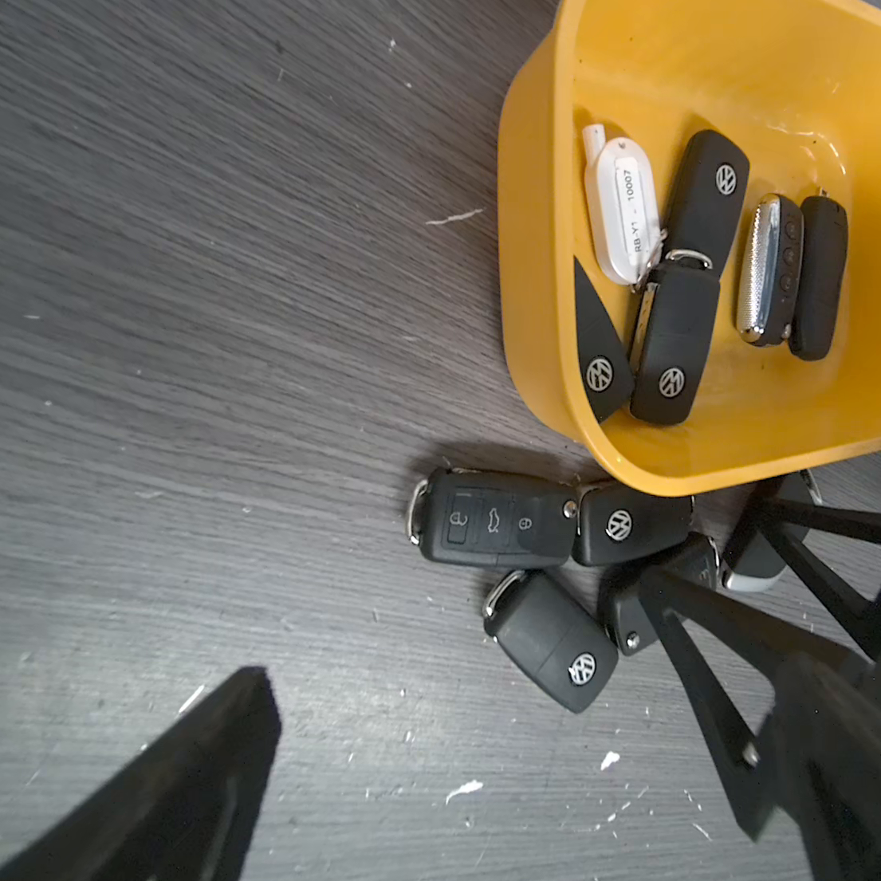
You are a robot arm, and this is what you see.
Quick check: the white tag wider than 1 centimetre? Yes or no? Yes.
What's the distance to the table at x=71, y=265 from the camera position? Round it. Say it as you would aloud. Fifteen centimetres.
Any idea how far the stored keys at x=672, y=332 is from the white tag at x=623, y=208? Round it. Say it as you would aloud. Five centimetres.
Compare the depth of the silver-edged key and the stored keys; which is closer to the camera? The stored keys.
